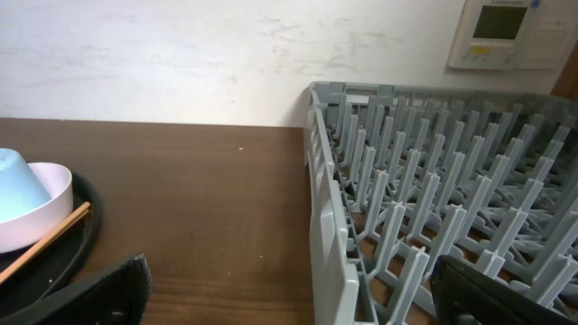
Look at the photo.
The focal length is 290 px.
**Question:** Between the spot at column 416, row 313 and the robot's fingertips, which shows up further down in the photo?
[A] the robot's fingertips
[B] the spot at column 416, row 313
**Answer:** [B] the spot at column 416, row 313

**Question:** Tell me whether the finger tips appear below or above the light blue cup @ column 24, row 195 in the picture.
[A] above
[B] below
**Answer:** [B] below

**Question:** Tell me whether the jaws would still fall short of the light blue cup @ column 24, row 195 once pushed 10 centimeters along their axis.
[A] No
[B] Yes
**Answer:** [B] Yes

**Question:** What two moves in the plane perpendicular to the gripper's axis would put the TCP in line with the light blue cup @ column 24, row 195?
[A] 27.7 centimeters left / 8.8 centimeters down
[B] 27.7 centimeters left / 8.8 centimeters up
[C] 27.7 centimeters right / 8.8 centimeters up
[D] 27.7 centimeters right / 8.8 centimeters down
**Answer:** [A] 27.7 centimeters left / 8.8 centimeters down

